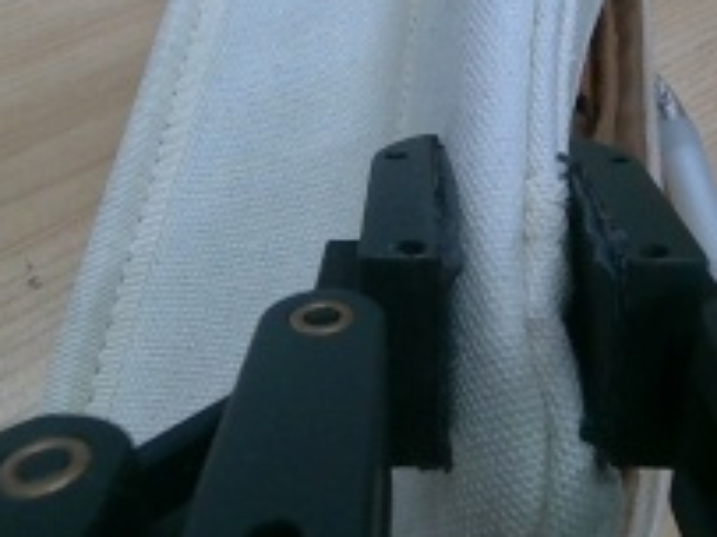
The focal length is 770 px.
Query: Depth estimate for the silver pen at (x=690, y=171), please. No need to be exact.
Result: It's roughly 0.18 m from the lens.
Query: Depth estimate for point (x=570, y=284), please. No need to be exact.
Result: It's roughly 0.10 m from the lens.
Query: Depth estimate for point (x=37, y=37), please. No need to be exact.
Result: It's roughly 0.18 m from the lens.
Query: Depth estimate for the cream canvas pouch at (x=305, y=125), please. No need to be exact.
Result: It's roughly 0.18 m from the lens.
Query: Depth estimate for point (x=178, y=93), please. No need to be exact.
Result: It's roughly 0.18 m from the lens.
